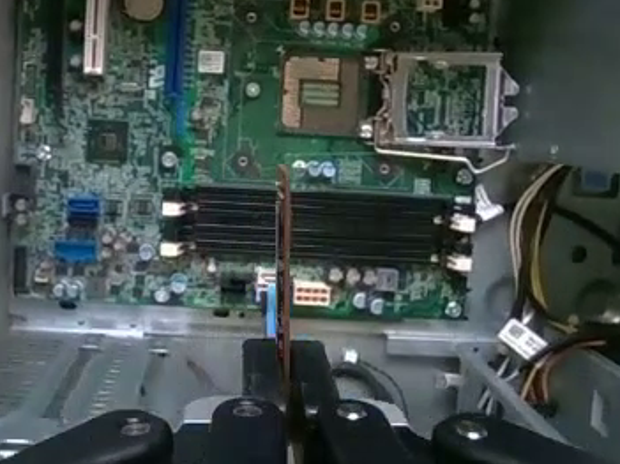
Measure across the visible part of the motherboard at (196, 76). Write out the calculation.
Actual size ≈ 24.2 cm
Edges: (17, 66), (493, 95)
Size in pixels = √((493 - 17)² + (95 - 66)²) = 477 px
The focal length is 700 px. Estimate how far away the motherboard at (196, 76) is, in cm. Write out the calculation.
Depth = focal length × actual size / size in pixels = 700 × 24.2 / 477 = 35.5 cm
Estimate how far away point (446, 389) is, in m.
0.391
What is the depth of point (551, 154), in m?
0.303
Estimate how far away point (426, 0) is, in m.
0.352
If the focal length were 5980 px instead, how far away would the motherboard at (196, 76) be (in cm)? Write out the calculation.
Depth = focal length × actual size / size in pixels = 5980 × 24.2 / 477 = 303.4 cm
